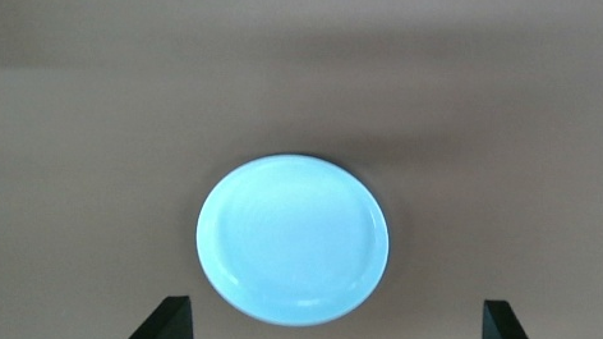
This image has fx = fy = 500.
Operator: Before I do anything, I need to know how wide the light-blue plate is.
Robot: Around 187 mm, I'd say.
